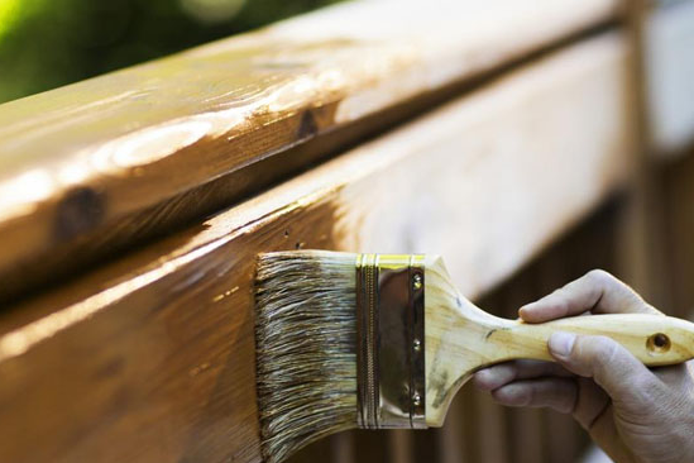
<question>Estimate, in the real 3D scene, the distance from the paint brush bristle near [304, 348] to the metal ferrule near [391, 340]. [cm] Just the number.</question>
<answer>3.9</answer>
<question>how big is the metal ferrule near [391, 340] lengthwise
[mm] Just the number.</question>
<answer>76</answer>
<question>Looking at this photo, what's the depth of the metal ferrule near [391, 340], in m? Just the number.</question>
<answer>0.757</answer>
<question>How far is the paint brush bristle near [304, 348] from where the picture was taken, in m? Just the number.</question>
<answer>0.752</answer>
